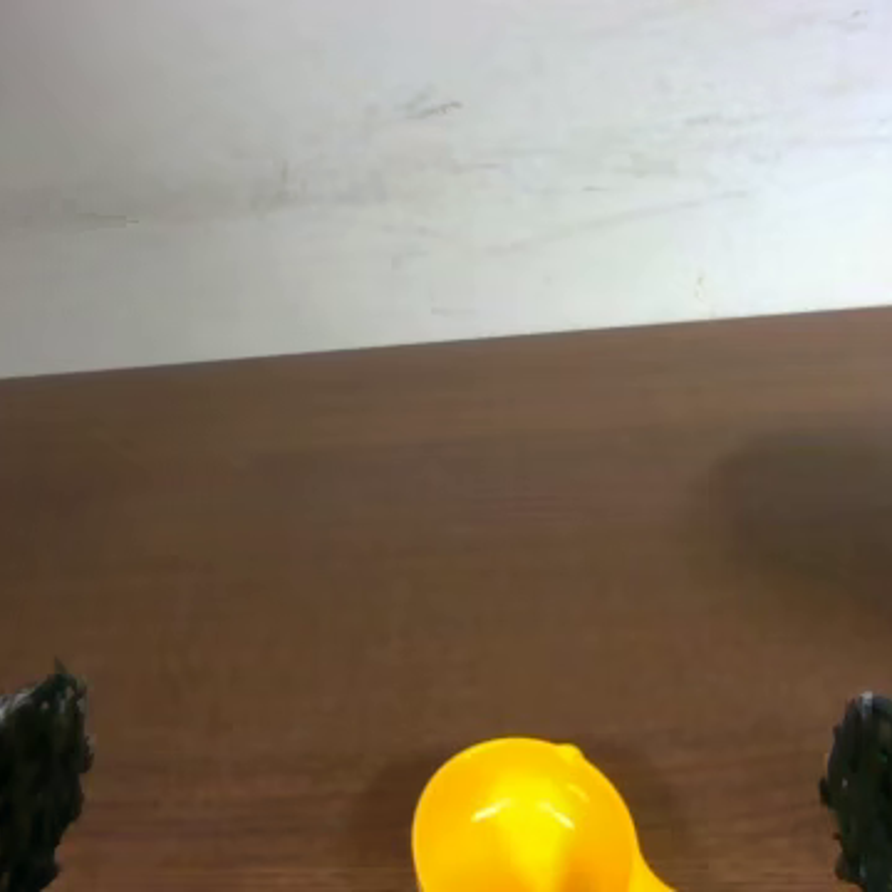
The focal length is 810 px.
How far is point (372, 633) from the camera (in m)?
0.356
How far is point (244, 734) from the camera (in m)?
0.313
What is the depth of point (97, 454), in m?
0.525
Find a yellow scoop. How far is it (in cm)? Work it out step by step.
Position in the image: (524, 828)
Edge pixels: (415, 815), (628, 815)
Span in pixels = 628 - 415 = 213 px
Actual span ≈ 6.3 cm
Depth = focal length * actual span / span in pixels = 810 * 6.3 / 213 = 24.0 cm
